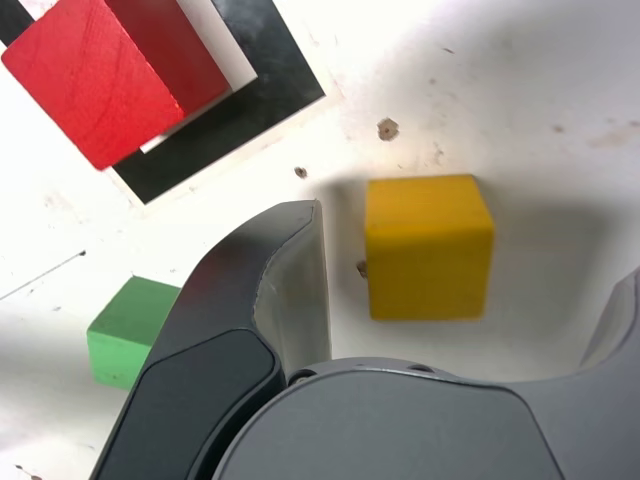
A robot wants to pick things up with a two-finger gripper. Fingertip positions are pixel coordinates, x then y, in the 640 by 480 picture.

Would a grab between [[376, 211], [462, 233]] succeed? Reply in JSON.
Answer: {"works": false, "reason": "too_narrow"}

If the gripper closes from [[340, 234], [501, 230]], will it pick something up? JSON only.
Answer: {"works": true}

